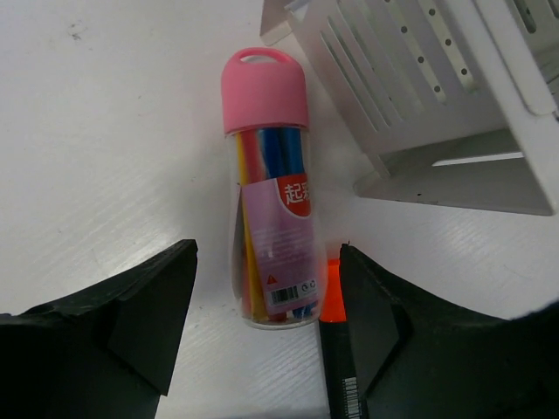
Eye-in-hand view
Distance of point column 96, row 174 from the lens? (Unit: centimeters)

Around 18.4 cm.

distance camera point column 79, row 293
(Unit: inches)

Around 3.5 in.

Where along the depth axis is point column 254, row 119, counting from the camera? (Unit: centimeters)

Around 15.2 cm.

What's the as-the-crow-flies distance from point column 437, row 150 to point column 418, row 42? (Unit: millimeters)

Around 96 mm.

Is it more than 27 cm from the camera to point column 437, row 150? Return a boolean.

False

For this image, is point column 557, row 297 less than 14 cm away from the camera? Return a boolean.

False

